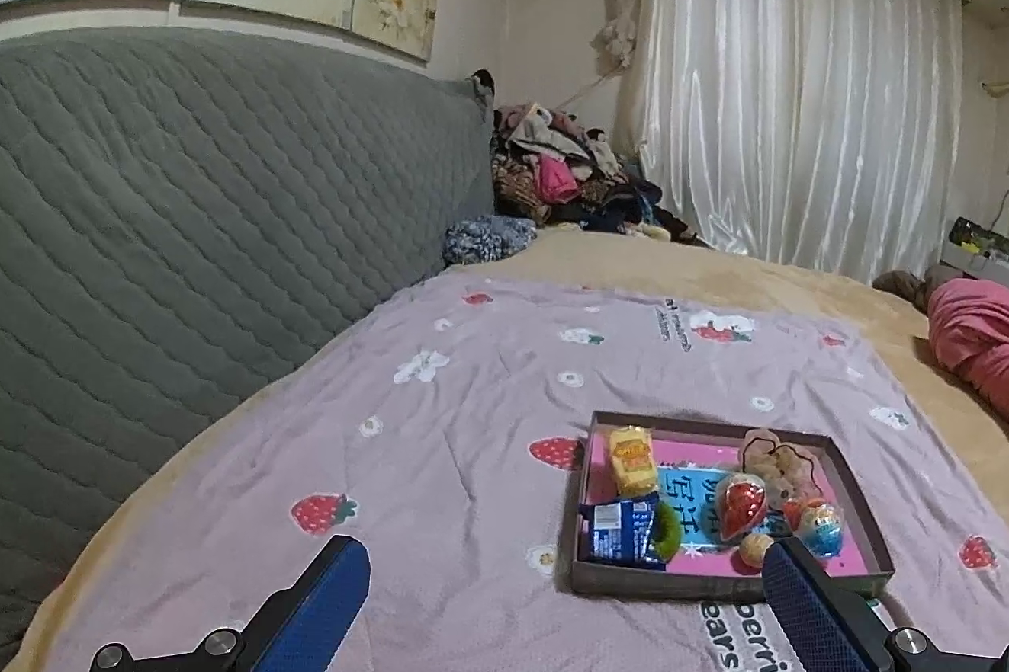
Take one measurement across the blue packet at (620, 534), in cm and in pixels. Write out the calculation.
Physical size: about 5.0 cm
Endpoints: (590, 538), (651, 531)
Apparent size = sqrt((651 - 590)^2 + (538 - 531)^2) = 61 px
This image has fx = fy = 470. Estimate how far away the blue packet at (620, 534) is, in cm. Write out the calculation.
Depth = focal length * physical size / apparent size = 470 * 5.0 / 61 = 38.5 cm
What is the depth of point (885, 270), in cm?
248.2
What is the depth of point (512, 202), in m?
1.704
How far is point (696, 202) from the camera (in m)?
2.334
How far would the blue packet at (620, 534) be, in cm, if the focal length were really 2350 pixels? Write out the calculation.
Depth = focal length * physical size / apparent size = 2350 * 5.0 / 61 = 192.6 cm
